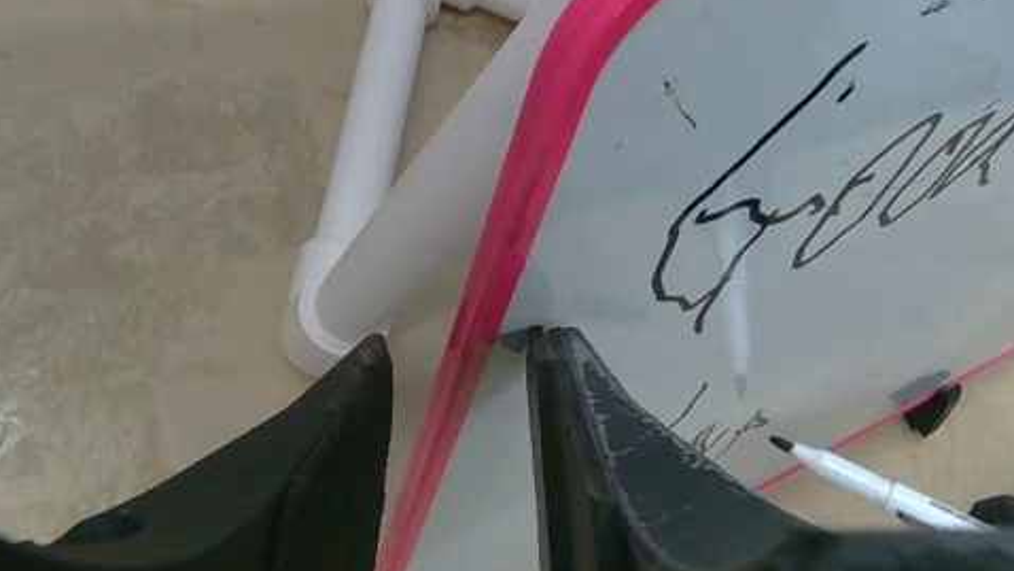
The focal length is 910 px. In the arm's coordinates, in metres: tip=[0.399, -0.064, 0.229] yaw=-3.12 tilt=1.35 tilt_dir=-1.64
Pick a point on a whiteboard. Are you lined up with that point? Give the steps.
Whiteboard: at (917, 68)
Spot straight below the gripper: (474, 344)
Gap right in the picture ≈ 0.059 m
Gap up in the picture ≈ 0.039 m
Picture right, in the arm's axes = (cos(yaw), sin(yaw)) = (cos(-3.12), sin(-3.12)) = (-1.000, -0.022)
Picture up, in the arm's axes = (-sin(yaw), cos(yaw)) = (0.022, -1.000)
Move = gap right · picture right + gap up · picture up = 0.059 · (-1.000, -0.022) + 0.039 · (0.022, -1.000) = (-0.058, -0.040) m
New position = tip + move = (0.399, -0.064) + (-0.058, -0.040) = (0.341, -0.104) m
Length of the move = √((-0.058)² + (-0.040)²) = 0.070 m
Lined up (within 0.02 m)? 0.070 ≥ 0.02, so no
